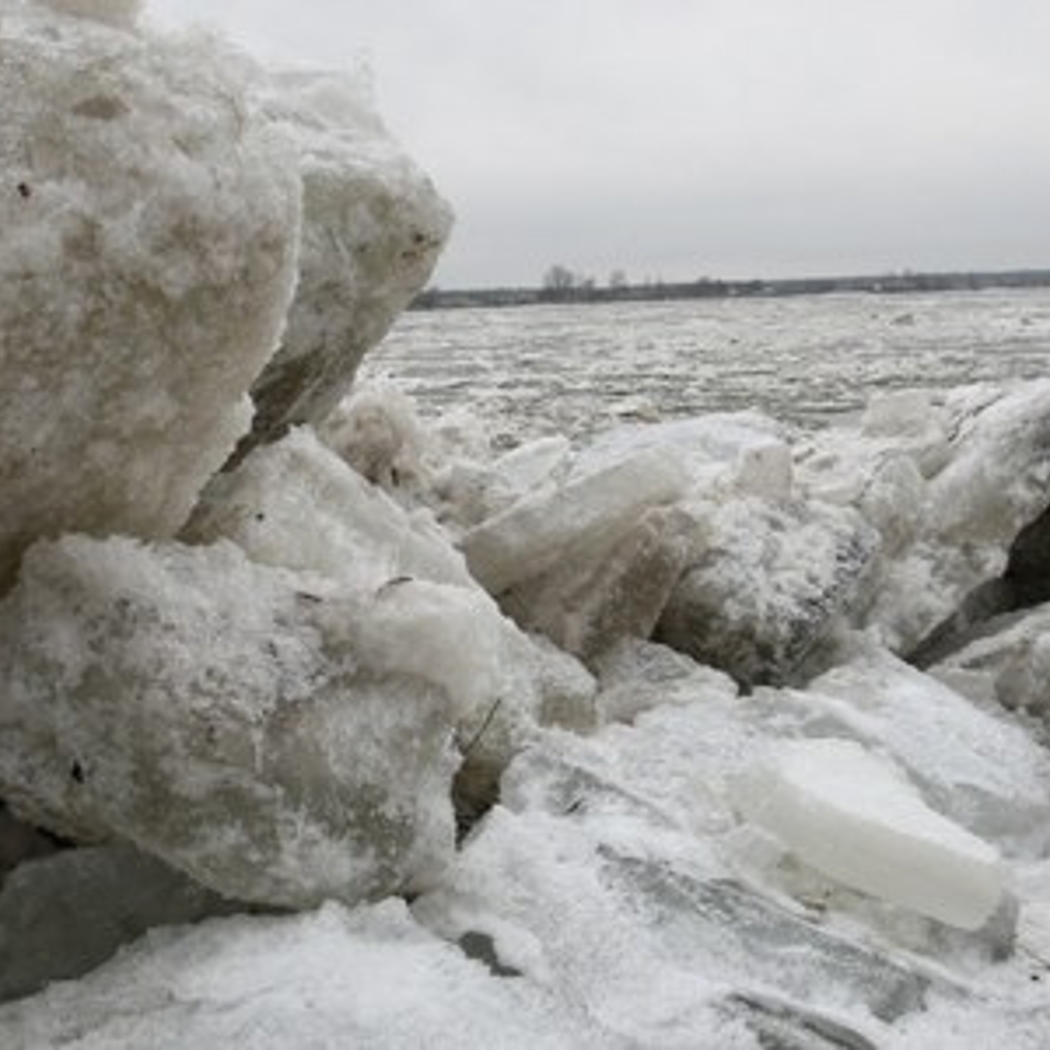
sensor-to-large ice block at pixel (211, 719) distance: 2.2 meters
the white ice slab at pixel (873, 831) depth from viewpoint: 2.7 meters
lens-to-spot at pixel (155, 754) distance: 2.2 meters
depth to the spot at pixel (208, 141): 2.2 meters
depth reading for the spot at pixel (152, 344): 2.2 meters
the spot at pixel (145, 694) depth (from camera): 2.2 meters
